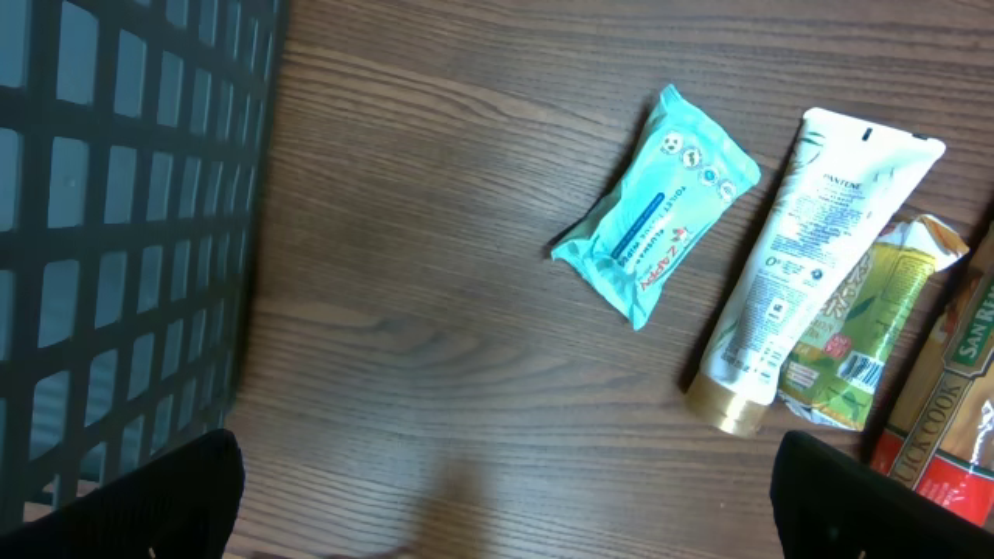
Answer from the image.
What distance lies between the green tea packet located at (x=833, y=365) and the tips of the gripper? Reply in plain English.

It measures 292 mm.

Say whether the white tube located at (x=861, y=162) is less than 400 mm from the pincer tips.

Yes

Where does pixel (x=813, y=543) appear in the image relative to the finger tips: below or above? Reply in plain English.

In the image, pixel (x=813, y=543) is below the finger tips.

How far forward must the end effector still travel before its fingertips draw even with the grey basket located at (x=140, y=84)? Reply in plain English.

The grey basket: 115 mm.

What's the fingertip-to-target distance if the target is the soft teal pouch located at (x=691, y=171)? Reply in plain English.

Around 260 mm, I'd say.

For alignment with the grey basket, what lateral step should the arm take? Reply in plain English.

Close to 125 mm to the left.

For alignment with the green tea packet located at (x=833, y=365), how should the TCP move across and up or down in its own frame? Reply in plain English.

Move the gripper 203 mm to the right and 108 mm down.

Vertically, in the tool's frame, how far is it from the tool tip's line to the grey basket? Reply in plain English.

Move 57 mm up.

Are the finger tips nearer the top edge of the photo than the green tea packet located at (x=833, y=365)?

No.

